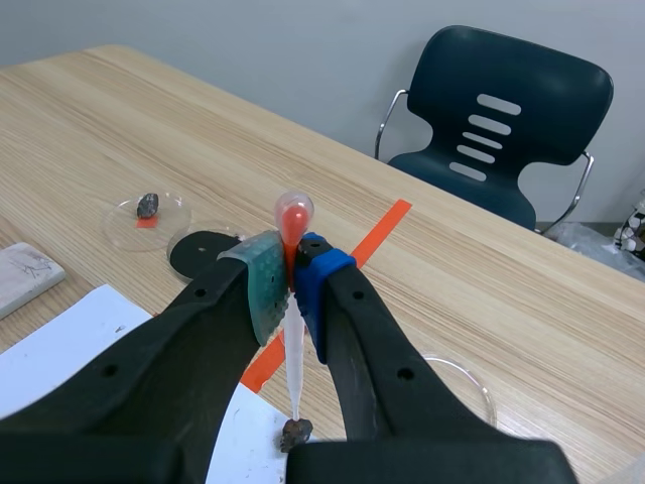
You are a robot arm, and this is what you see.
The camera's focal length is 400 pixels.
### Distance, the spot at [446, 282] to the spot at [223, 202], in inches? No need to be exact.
roughly 11 in

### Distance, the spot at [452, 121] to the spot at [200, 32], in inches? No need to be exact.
roughly 27 in

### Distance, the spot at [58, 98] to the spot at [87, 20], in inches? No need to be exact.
roughly 20 in

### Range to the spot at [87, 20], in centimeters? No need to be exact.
roughly 95 cm

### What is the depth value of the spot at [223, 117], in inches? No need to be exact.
roughly 24 in

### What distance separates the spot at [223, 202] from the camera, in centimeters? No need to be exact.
roughly 48 cm

